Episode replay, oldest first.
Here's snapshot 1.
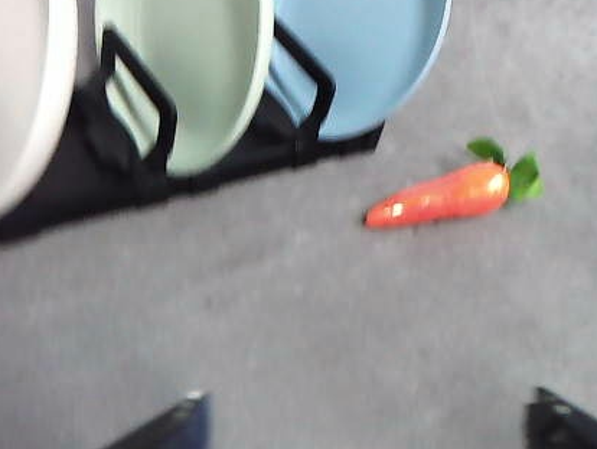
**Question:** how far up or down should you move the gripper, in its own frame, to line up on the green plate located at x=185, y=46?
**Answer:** 2.4 in up

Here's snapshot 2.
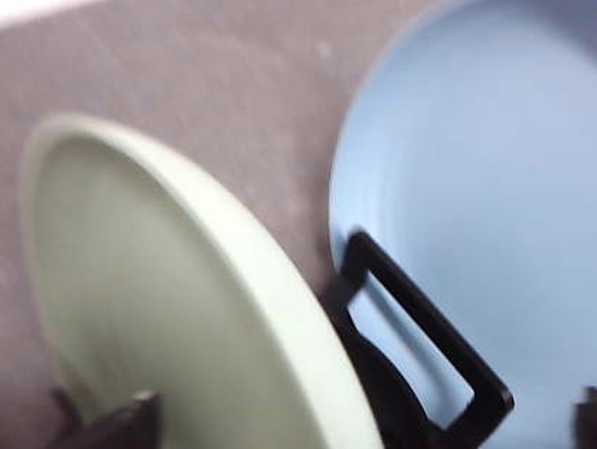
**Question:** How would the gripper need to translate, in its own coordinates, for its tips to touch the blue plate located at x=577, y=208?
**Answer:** 3.4 in right; 0.0 in up; 6.7 in forward

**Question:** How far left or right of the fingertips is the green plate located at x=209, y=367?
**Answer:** 1.8 in left

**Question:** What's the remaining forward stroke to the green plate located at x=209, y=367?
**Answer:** 2.3 in

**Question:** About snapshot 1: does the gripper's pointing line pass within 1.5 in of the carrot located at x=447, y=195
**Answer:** Nope

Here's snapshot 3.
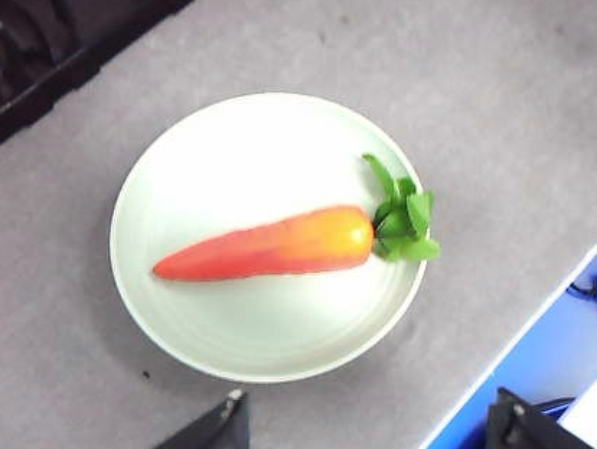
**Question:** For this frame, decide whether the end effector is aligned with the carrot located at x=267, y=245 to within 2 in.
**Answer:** Nope

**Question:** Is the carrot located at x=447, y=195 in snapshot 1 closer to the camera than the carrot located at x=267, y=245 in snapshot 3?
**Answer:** Nope

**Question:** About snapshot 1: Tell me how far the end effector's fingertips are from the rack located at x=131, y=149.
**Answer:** 16.9 in

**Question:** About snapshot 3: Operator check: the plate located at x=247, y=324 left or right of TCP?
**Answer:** Left

